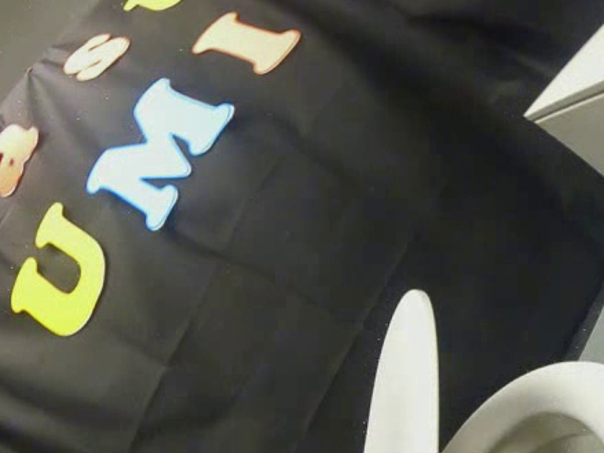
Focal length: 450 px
[INFO] the black cloth wall at pixel x=231, y=347 distance from lens: 41 inches
[INFO] distance from the black cloth wall at pixel x=231, y=347 to pixel x=171, y=360: 6 inches
[INFO] depth reading for pixel x=171, y=360: 41 inches
[INFO] pixel x=300, y=405 depth estimate: 40 inches
[INFO] line length pixel x=174, y=101 to pixel x=136, y=196: 12 inches
[INFO] spatial distance pixel x=275, y=413 to pixel x=340, y=391: 7 inches
[INFO] depth reading for pixel x=174, y=101: 46 inches
[INFO] estimated 3D distance, pixel x=520, y=269 to pixel x=300, y=405: 27 inches
